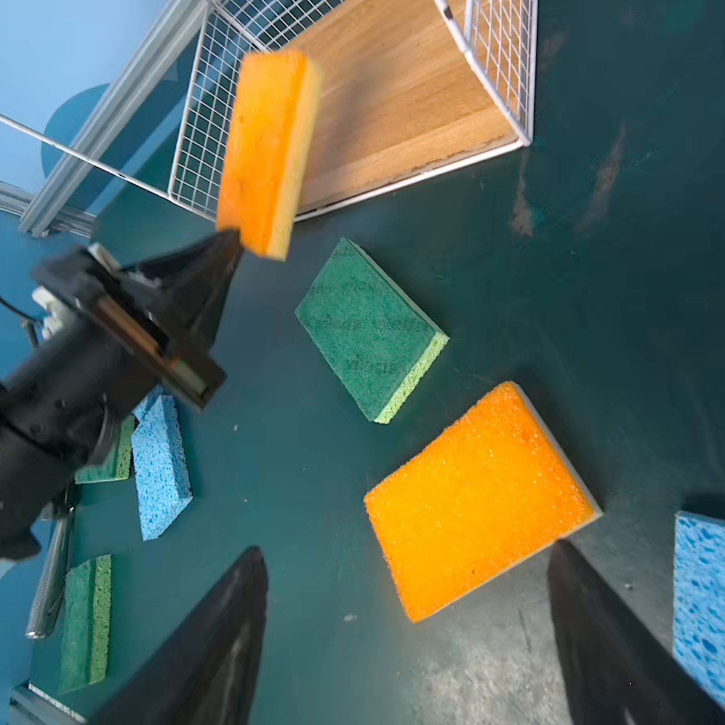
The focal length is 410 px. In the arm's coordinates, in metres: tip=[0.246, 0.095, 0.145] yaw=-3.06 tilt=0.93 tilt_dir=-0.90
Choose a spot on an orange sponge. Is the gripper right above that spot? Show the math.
Orange sponge: pixel (489, 494)
Spot straight below the gripper: (553, 519)
Error right in the image ≈ -0.030 m
Error up in the image ≈ 0.009 m
Image right, in the arm's axes = (cos(yaw), sin(yaw)) = (cos(-3.06), sin(-3.06)) = (-0.997, -0.082)
Image up, in the arm's axes = (-sin(yaw), cos(yaw)) = (0.082, -0.997)
Move = error right × image right + error up × image up = -0.030 × (-0.997, -0.082) + 0.009 × (0.082, -0.997) = (0.031, -0.007) m
New position = tip + move = (0.246, 0.095) + (0.031, -0.007) = (0.277, 0.088) m
Distance to move = √(0.031² + (-0.007)²) = 0.032 m
Lined up (within 0.02 m)? 0.032 ≥ 0.02, so no
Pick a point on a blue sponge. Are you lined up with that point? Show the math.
Blue sponge: pixel (159, 459)
Spot straight below the gripper: (553, 519)
Error right in the image ≈ -0.407 m
Error up in the image ≈ 0.022 m
Image right, in the arm's axes = (cos(yaw), sin(yaw)) = (cos(-3.06), sin(-3.06)) = (-0.997, -0.082)
Image up, in the arm's axes = (-sin(yaw), cos(yaw)) = (0.082, -0.997)
Move = error right × image right + error up × image up = -0.407 × (-0.997, -0.082) + 0.022 × (0.082, -0.997) = (0.408, 0.011) m
New position = tip + move = (0.246, 0.095) + (0.408, 0.011) = (0.654, 0.106) m
Distance to move = √(0.408² + 0.011²) = 0.408 m
Lined up (within 0.02 m)? 0.408 ≥ 0.02, so no
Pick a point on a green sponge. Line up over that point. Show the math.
Green sponge: pixel (377, 338)
Spot straight below the gripper: (553, 519)
Error right in the image ≈ -0.103 m
Error up in the image ≈ 0.097 m
Image right, in the arm's axes = (cos(yaw), sin(yaw)) = (cos(-3.06), sin(-3.06)) = (-0.997, -0.082)
Image up, in the arm's axes = (-sin(yaw), cos(yaw)) = (0.082, -0.997)
Move = error right × image right + error up × image up = -0.103 × (-0.997, -0.082) + 0.097 × (0.082, -0.997) = (0.111, -0.088) m
New position = tip + move = (0.246, 0.095) + (0.111, -0.088) = (0.357, 0.007) m
Distance to move = √(0.111² + (-0.088)²) = 0.142 m
Lined up to begin with (within 0.02 m)? 0.142 ≥ 0.02, so no
